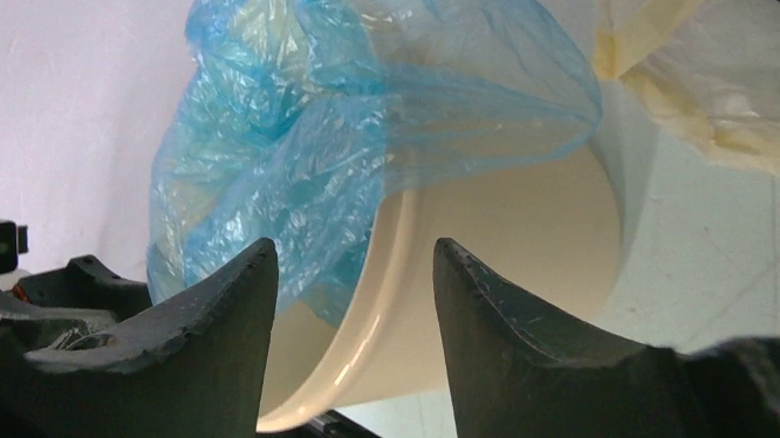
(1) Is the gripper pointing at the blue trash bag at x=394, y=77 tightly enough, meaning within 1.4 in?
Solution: Yes
